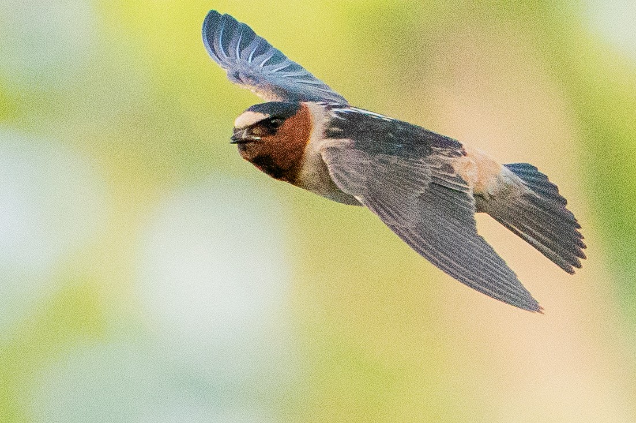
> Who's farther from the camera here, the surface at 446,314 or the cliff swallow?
surface at 446,314
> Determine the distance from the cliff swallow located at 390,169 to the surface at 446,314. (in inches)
6.1
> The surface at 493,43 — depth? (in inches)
22.0
